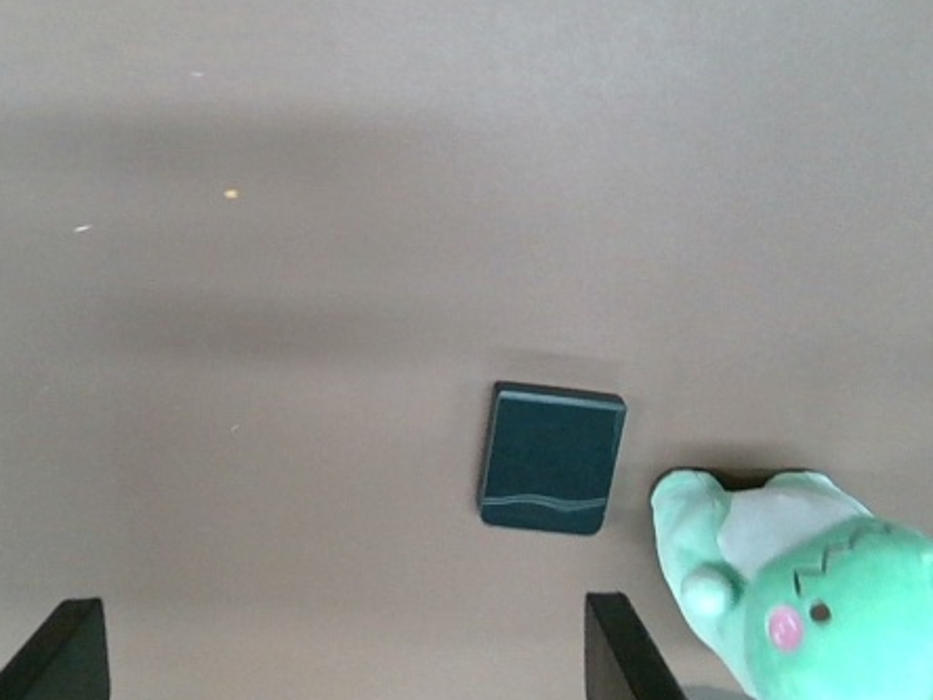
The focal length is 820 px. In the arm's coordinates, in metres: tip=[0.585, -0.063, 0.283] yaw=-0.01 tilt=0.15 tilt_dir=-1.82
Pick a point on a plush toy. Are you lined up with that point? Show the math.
Plush toy: at (835, 619)
Spot straight below the gripper: (394, 285)
Error right in the picture ≈ 0.178 m
Error up in the picture ≈ -0.099 m
Picture right, in the arm's axes = (cos(yaw), sin(yaw)) = (cos(-0.01), sin(-0.01)) = (1.000, -0.010)
Picture up, in the arm's axes = (-sin(yaw), cos(yaw)) = (0.010, 1.000)
Move = error right × picture right + error up × picture up = 0.178 × (1.000, -0.010) + (-0.099) × (0.010, 1.000) = (0.177, -0.101) m
Target = tip + move = (0.585, -0.063) + (0.177, -0.101) = (0.762, -0.164) m
Length of the move = √(0.177² + (-0.101)²) = 0.204 m
Lined up (within 0.02 m)? 0.204 ≥ 0.02, so no
